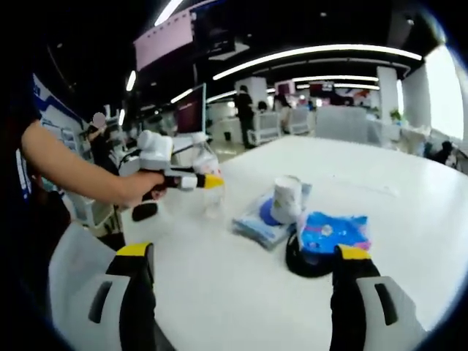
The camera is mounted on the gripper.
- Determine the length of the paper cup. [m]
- 0.097 m
